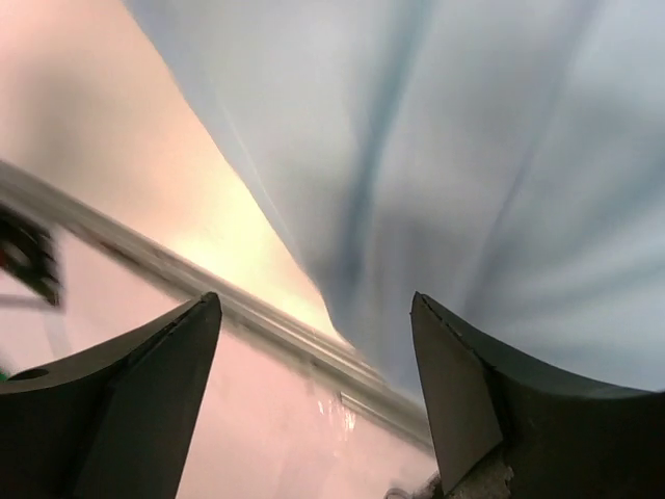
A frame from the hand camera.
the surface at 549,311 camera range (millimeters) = 214
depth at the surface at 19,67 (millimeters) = 293
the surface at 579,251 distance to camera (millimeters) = 193
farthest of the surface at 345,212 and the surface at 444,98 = surface at 345,212
